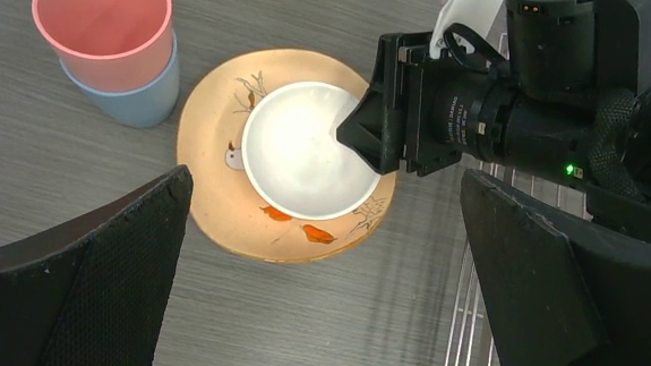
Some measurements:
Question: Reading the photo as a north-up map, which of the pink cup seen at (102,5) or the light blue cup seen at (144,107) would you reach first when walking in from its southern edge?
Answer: the light blue cup

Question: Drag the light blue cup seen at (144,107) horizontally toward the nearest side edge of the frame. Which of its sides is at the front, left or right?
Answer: left

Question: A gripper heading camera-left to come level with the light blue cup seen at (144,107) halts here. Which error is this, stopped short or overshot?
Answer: stopped short

